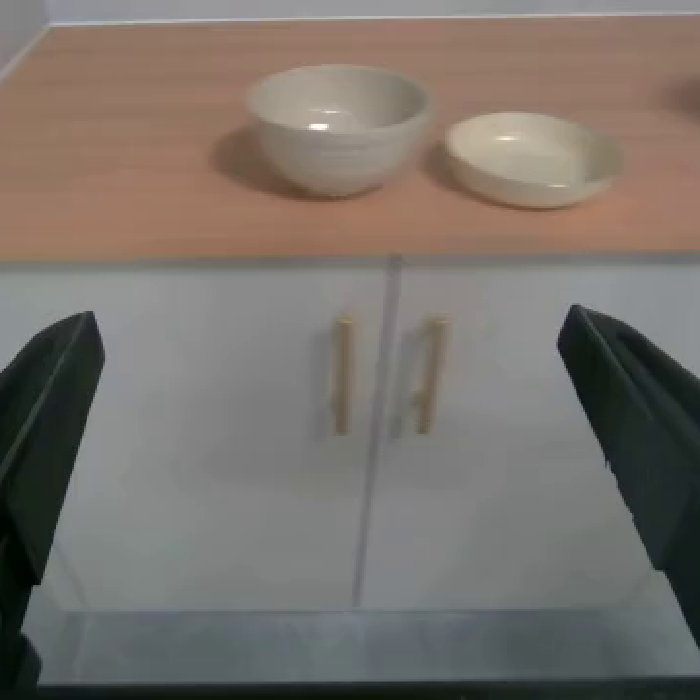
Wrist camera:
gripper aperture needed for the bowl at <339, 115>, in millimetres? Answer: 120 mm
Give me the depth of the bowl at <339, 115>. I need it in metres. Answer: 0.547 m
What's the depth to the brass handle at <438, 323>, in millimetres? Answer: 531 mm
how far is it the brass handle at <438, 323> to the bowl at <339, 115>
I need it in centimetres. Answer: 19.9 cm
